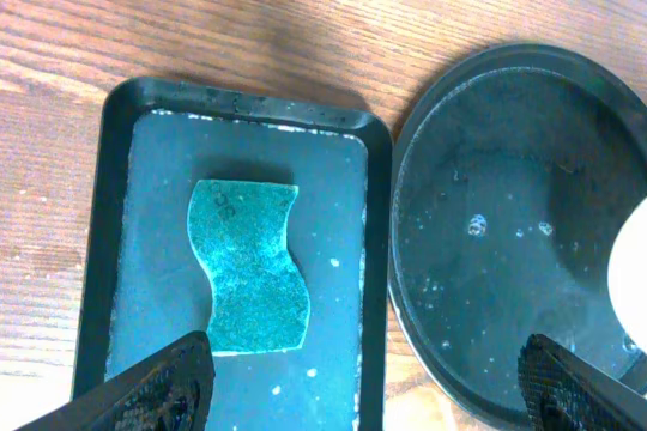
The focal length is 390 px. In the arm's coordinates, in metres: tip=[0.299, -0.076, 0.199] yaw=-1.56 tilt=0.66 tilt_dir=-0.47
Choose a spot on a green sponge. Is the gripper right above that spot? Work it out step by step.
Green sponge: pixel (247, 285)
Where the gripper would land: (273, 294)
Error right in the picture: about -0.018 m
Error up in the picture: about 0.006 m
Picture right, in the arm's axes = (cos(yaw), sin(yaw)) = (cos(-1.56), sin(-1.56)) = (0.011, -1.000)
Picture up, in the arm's axes = (-sin(yaw), cos(yaw)) = (1.000, 0.011)
Move = error right * picture right + error up * picture up = -0.018 * (0.011, -1.000) + 0.006 * (1.000, 0.011) = (0.006, 0.018) m
Goal = tip + move = (0.299, -0.076) + (0.006, 0.018) = (0.305, -0.058) m
Distance to move = sqrt(0.006^2 + 0.018^2) = 0.019 m
Lined up (within 0.02 m)? 0.019 < 0.02, so yes
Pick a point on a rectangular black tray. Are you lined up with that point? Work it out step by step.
Rectangular black tray: pixel (328, 216)
Where the gripper would land: (273, 294)
Error right in the picture: about 0.043 m
Error up in the picture: about 0.060 m
Picture right, in the arm's axes = (cos(yaw), sin(yaw)) = (cos(-1.56), sin(-1.56)) = (0.011, -1.000)
Picture up, in the arm's axes = (-sin(yaw), cos(yaw)) = (1.000, 0.011)
Move = error right * picture right + error up * picture up = 0.043 * (0.011, -1.000) + 0.060 * (1.000, 0.011) = (0.060, -0.042) m
Goal = tip + move = (0.299, -0.076) + (0.060, -0.042) = (0.359, -0.118) m
Distance to move = sqrt(0.060^2 + (-0.042)^2) = 0.073 m
Lined up (within 0.02 m)? 0.073 >= 0.02, so no
